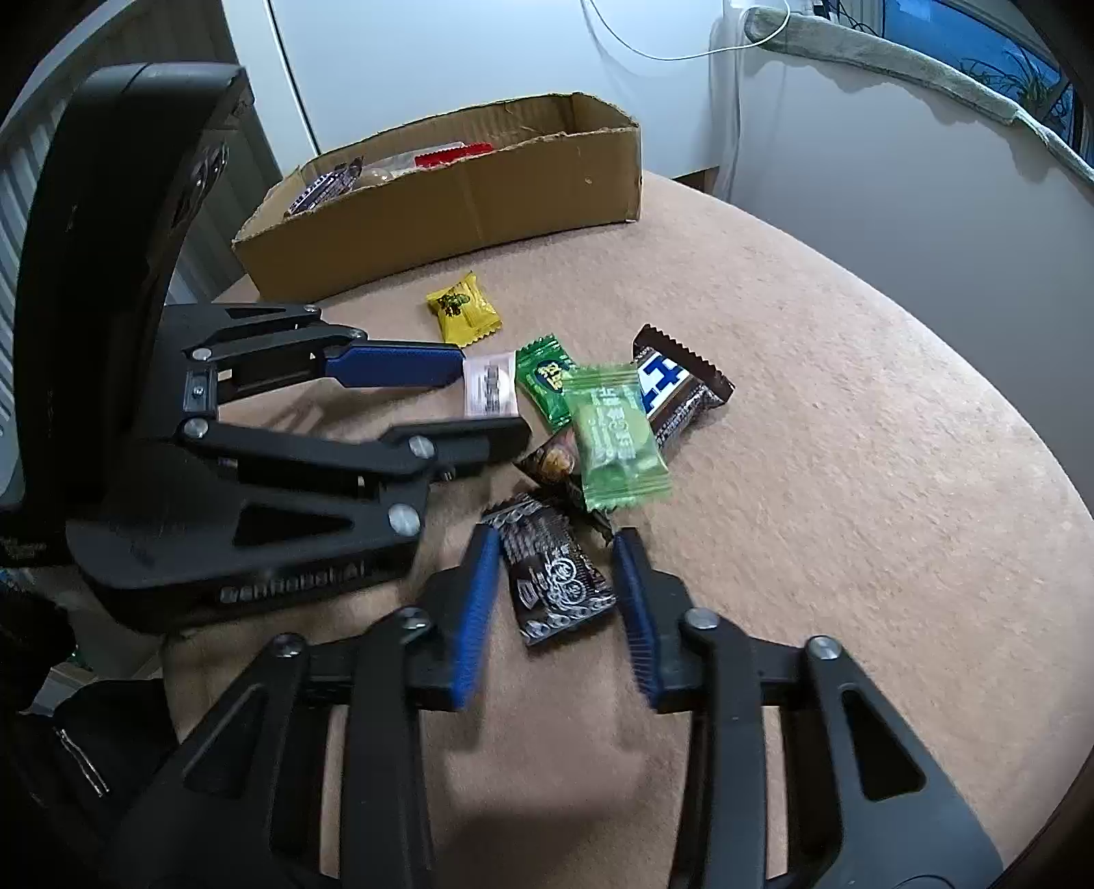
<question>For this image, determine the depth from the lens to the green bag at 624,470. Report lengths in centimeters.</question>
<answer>approx. 11.3 cm</answer>
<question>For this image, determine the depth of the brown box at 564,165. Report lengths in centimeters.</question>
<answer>approx. 19.7 cm</answer>
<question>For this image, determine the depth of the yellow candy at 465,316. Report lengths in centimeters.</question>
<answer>approx. 18.9 cm</answer>
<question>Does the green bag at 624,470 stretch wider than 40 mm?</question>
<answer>no</answer>
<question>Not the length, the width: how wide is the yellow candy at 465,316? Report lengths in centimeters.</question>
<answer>approx. 2.5 cm</answer>
